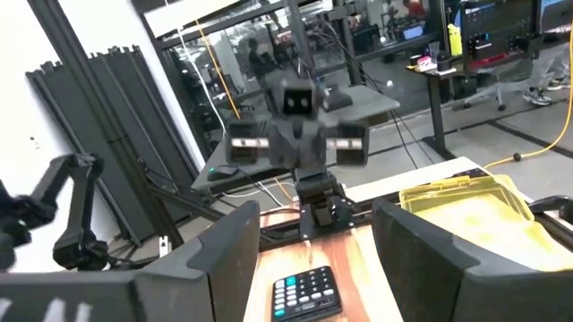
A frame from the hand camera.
I need to know which of the spot at pixel [38, 58] and the spot at pixel [264, 288] is farther from the camera.
the spot at pixel [38, 58]

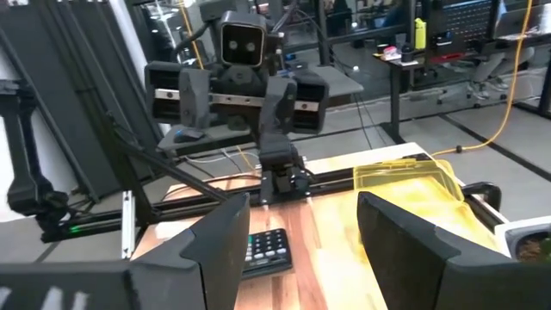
I need to know which of the spot at pixel [172, 73] and the spot at pixel [417, 277] is farther from the camera.
the spot at pixel [172, 73]

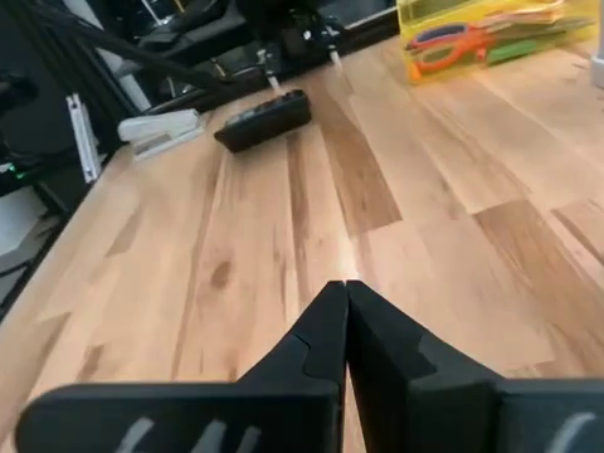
I need to know which of the spot at pixel [579, 298] and the spot at pixel [588, 25] is farther from the camera.
the spot at pixel [588, 25]

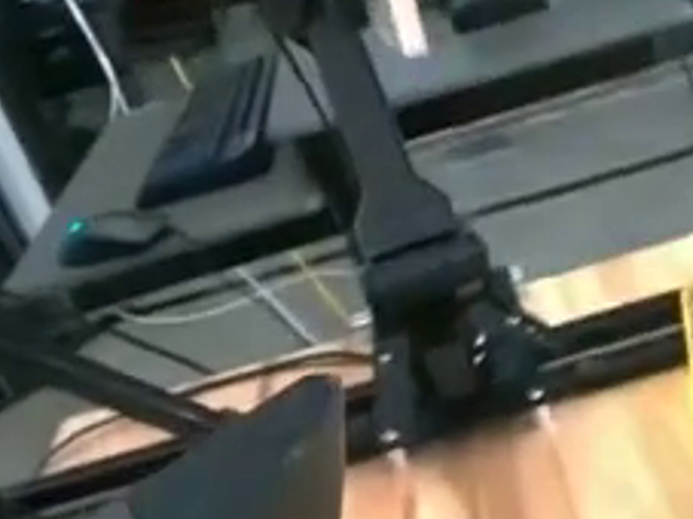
I need to know which of the spot at pixel [621, 300] and the spot at pixel [654, 496] is farther from the camera.
the spot at pixel [621, 300]

